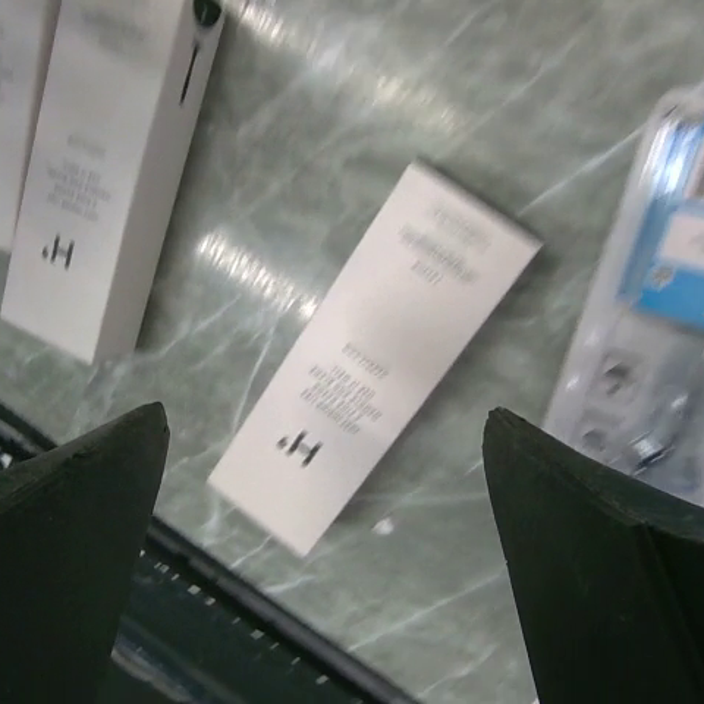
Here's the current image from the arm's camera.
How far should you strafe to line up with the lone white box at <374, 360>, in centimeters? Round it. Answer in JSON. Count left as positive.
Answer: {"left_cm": -2}
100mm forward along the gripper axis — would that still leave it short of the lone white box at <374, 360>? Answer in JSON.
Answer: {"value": false}
